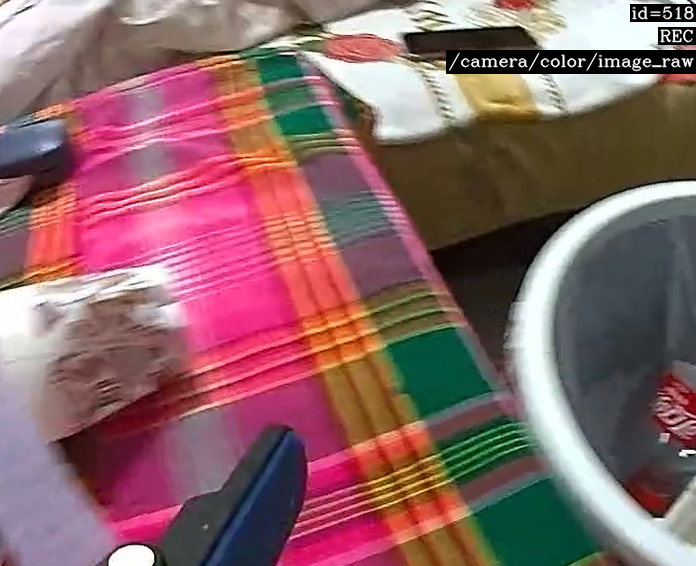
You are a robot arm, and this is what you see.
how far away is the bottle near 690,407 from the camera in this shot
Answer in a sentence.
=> Its depth is about 0.309 m.
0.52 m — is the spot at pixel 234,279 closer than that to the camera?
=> Yep.
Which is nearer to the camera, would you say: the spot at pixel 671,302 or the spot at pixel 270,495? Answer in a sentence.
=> It's the spot at pixel 270,495.
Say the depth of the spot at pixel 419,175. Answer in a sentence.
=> The depth is 0.629 m.
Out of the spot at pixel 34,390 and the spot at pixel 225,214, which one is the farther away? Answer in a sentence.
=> The spot at pixel 225,214 is farther.
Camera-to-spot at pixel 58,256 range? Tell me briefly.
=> Roughly 0.320 m from the viewpoint.
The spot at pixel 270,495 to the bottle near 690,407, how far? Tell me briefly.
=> Best guess: 0.288 m.
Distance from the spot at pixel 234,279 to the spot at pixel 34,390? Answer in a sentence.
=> I get 0.117 m.
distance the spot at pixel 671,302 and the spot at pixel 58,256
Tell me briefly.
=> Looks like 0.352 m.
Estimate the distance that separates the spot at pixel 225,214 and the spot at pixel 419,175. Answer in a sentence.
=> That's roughly 0.337 m.
